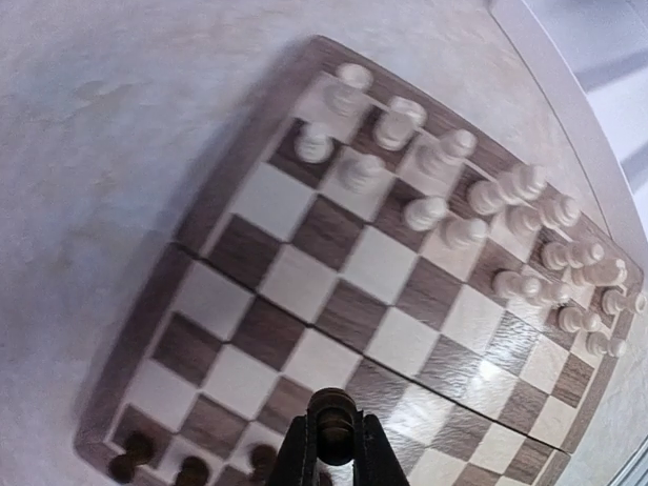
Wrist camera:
(1) is the spot at [421, 180] closer than 100 mm to the camera
Solution: no
(2) Tell me if the spot at [62, 258] is beyond 110 mm from the camera.
Solution: yes
(3) I want to know how far the spot at [307, 336] is from the camera. Reply in plain English.
Solution: The spot at [307, 336] sits about 178 mm away.
(4) From the camera, how far is the spot at [41, 451]? Reply in plain English.
Solution: Estimated at 176 mm.
(5) Tell me by how much the spot at [537, 114] is farther from the camera than the spot at [33, 158]. Reply in plain English.
Solution: Around 37 mm, I think.
